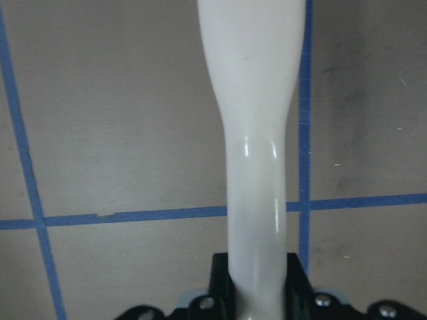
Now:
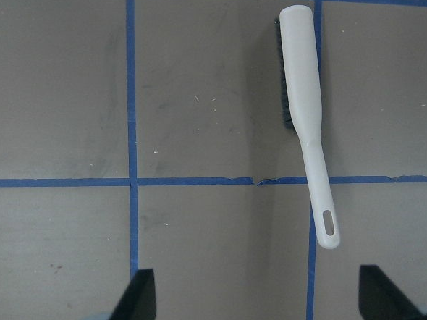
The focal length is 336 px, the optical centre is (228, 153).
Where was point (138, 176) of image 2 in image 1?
[311, 198]
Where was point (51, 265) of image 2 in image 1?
hidden
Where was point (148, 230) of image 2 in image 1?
[322, 265]
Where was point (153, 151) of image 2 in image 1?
[334, 163]
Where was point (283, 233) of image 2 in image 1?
out of view
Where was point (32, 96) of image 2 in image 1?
[162, 97]
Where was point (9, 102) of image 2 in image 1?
[131, 108]
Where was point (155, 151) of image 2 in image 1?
[337, 163]
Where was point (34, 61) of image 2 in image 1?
[161, 45]
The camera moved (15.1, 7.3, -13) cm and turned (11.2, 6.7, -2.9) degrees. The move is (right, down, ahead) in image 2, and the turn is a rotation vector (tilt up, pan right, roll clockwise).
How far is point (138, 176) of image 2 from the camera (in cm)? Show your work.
Match in image 1: (311, 198)
Lens distortion: small
With the camera's turn undone = (311, 198) rotated by (-11.2, -6.7, 2.9) degrees = (269, 269)
Disparity in x = 269 − 138 = 131 px
Pixels from centre = 269 − 228 = 41 px
Depth = (focal length × move right − pixels from centre × move ahead) / disparity = (336 × 15.1 − 41 × (-13)) / 131 = (5073.6 − (-533)) / 131 = 5606.6 / 131 = 42.8 cm
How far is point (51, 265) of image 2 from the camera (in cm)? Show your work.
Match in image 1: hidden, so can't triangulate
Depth ≈ 42.5 cm
